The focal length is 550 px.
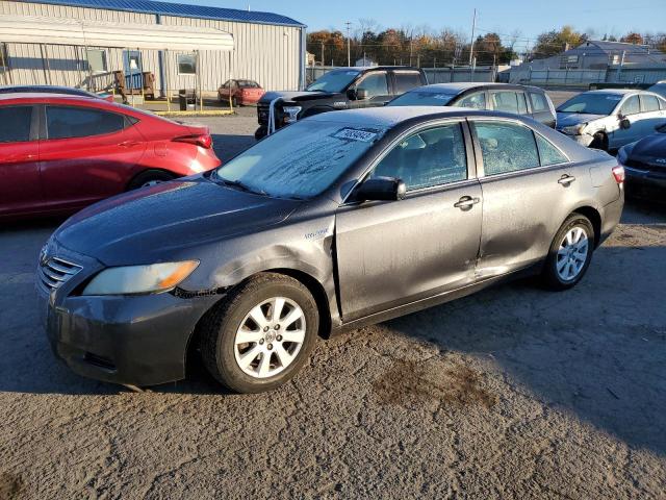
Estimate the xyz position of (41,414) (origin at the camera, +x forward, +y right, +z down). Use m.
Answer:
(2.95, -1.57, 0.88)

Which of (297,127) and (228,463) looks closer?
(228,463)

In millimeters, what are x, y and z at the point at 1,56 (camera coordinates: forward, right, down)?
(23828, -14387, -8379)

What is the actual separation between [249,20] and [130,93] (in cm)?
892

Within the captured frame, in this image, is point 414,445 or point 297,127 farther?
point 297,127

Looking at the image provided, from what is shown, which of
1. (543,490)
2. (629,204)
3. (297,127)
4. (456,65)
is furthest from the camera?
(456,65)

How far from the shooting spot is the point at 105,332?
9.05ft

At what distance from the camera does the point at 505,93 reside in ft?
30.3

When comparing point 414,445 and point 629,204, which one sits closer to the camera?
point 414,445

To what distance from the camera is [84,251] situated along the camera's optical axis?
2998 millimetres

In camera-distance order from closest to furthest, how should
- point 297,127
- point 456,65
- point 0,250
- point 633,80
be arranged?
point 297,127 → point 0,250 → point 633,80 → point 456,65

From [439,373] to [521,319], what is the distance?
3.72ft

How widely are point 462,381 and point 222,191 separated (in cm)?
197

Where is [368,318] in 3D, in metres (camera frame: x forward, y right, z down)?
(3.50, 0.23, 0.44)

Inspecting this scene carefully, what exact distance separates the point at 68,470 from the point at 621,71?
53042mm

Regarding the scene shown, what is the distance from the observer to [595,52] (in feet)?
231

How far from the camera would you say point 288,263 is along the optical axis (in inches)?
121

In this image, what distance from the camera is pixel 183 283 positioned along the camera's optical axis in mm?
2807

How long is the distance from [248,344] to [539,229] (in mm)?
2541

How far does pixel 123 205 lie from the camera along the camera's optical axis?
359 centimetres

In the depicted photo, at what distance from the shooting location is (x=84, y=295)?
2822mm

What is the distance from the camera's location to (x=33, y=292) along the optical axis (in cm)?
451

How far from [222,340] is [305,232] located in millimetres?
757
